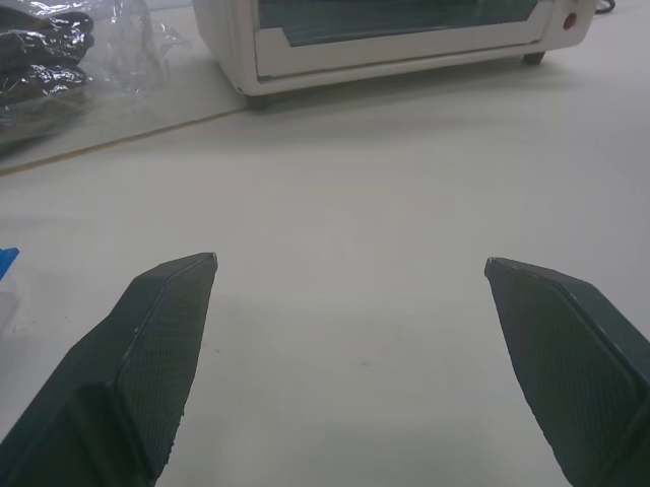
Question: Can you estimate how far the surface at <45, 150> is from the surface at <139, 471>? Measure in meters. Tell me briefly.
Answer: distance from the surface at <139, 471> to the surface at <45, 150> is roughly 0.241 m

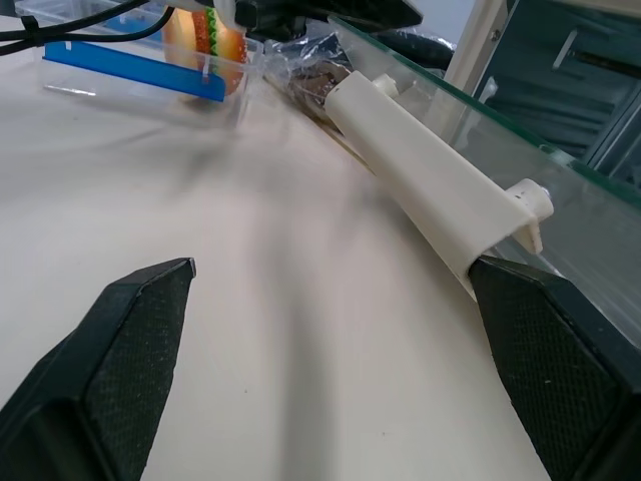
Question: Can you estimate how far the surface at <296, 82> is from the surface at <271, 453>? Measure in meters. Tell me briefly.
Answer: distance from the surface at <271, 453> to the surface at <296, 82> is roughly 0.408 m

